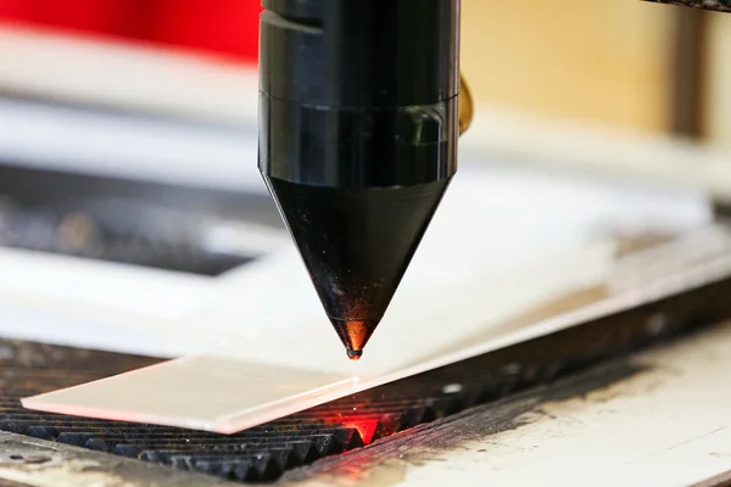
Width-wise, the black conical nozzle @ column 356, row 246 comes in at 2.4cm.
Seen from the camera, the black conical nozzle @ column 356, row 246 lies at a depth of 27.1cm.
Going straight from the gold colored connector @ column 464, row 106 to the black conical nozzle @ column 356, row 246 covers 3.8cm.
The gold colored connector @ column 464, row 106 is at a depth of 29.8cm.
